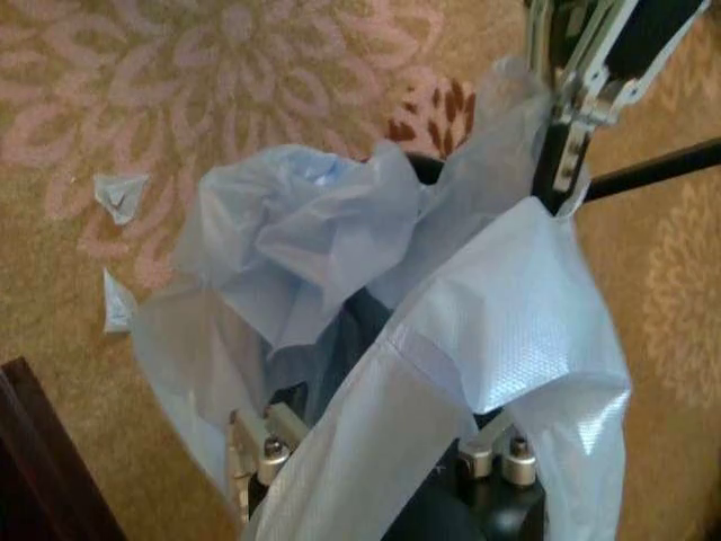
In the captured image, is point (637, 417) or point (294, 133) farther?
point (637, 417)

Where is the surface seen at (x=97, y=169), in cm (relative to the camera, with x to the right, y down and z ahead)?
(-32.1, -9.9, 43.5)

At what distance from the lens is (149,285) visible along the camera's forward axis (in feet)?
1.510

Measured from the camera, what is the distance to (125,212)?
44.7 centimetres

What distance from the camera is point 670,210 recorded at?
653 mm

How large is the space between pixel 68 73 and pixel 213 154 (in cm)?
16.9

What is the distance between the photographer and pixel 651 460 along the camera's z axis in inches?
27.27

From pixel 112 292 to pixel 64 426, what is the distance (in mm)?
140

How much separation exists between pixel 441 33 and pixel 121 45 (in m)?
0.412

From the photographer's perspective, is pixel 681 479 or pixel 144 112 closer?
pixel 144 112

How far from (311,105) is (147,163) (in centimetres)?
21.2

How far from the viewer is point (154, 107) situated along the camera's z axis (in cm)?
44.4

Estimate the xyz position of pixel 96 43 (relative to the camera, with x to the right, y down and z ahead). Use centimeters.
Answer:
(-31.4, -20.7, 42.3)

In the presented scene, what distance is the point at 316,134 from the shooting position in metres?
0.493

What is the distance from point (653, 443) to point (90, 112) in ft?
3.246

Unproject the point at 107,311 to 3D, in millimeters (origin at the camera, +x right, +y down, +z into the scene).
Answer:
(-320, 30, 452)

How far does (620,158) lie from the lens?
0.620 meters

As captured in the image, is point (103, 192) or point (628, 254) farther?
point (628, 254)

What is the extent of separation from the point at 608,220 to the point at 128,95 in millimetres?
734

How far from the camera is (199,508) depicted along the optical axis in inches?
19.69

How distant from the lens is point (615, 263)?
2.102 feet
